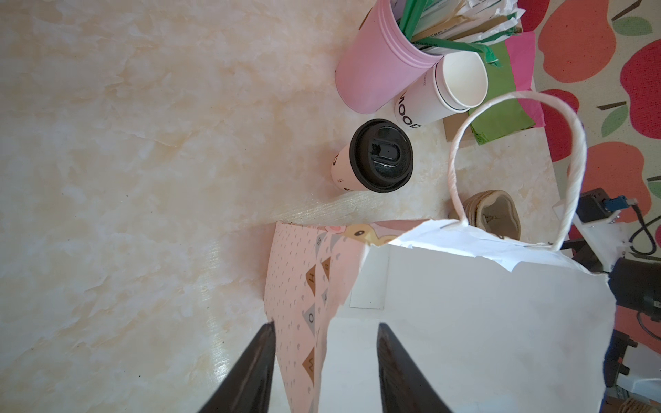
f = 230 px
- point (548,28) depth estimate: 61 cm
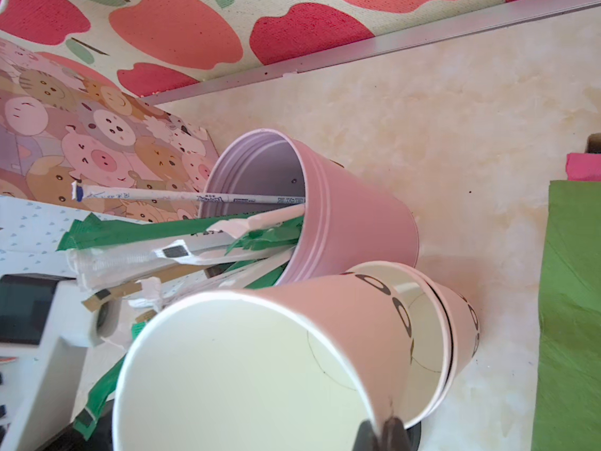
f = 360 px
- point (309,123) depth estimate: 44 cm
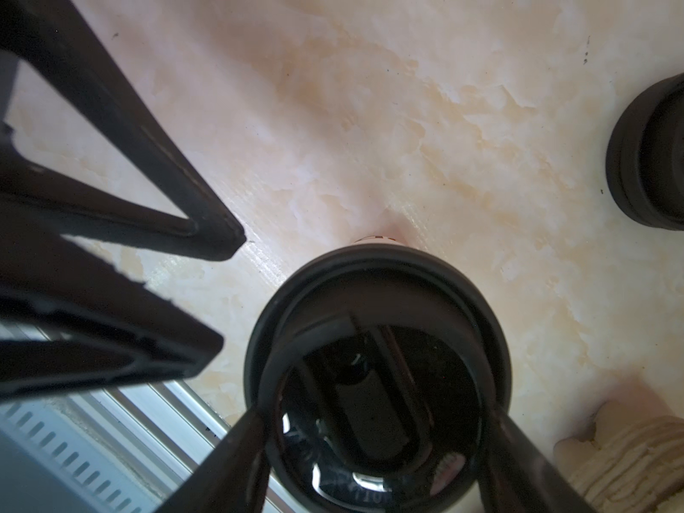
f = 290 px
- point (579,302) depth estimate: 19 cm
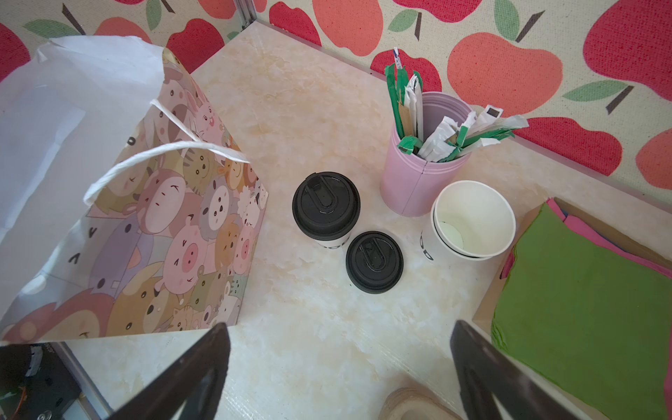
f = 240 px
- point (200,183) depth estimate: 23 cm
